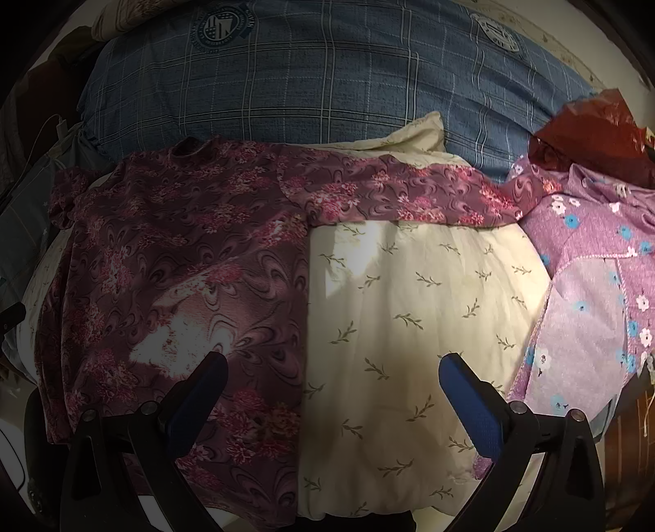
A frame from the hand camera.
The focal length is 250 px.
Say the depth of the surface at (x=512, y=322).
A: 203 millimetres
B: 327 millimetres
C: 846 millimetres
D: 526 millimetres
A

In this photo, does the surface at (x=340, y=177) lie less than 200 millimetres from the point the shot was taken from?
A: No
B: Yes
A

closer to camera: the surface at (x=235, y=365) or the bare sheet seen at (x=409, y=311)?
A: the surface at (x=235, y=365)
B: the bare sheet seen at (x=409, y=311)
A

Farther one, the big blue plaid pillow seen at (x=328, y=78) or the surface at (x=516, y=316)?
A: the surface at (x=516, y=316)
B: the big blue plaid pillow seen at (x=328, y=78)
B

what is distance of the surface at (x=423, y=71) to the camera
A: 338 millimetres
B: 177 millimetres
A

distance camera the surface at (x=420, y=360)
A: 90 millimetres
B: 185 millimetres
B

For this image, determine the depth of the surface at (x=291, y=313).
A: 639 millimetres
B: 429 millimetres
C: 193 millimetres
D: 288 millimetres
C

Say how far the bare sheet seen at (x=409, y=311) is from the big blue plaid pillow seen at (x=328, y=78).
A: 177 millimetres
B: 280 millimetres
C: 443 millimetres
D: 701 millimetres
C

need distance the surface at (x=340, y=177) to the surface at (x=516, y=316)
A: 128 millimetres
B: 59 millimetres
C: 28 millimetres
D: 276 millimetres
D

